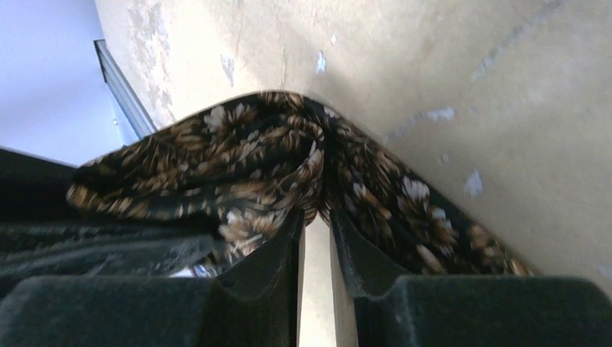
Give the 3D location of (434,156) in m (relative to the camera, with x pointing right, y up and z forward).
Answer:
(0.039, 0.005, 0.106)

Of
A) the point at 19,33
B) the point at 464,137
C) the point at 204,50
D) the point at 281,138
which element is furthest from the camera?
the point at 19,33

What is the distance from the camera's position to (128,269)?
0.118 meters

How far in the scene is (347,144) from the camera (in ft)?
0.426

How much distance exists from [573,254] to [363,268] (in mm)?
51

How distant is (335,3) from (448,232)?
0.082m

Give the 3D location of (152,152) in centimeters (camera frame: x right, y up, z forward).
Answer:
(-5.2, 0.7, 12.2)

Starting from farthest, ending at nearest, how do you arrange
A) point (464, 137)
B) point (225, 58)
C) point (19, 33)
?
1. point (19, 33)
2. point (225, 58)
3. point (464, 137)

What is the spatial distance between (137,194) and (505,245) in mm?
112

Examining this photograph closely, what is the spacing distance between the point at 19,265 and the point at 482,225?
12.4 centimetres

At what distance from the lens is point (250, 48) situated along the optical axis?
0.570 ft

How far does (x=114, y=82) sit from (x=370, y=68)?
0.504m

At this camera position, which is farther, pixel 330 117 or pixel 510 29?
pixel 330 117

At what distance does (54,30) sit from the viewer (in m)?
0.466

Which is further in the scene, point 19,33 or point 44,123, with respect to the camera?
point 44,123

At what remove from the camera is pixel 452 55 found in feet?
0.296

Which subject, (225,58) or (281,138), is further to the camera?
(225,58)

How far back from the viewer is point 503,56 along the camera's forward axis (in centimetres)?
8.0

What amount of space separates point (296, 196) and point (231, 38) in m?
0.102

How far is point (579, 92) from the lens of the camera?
2.76 inches

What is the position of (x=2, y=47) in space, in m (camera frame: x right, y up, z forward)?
(-0.370, 0.154, 0.447)

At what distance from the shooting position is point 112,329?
3.2cm

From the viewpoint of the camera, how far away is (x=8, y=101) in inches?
19.51
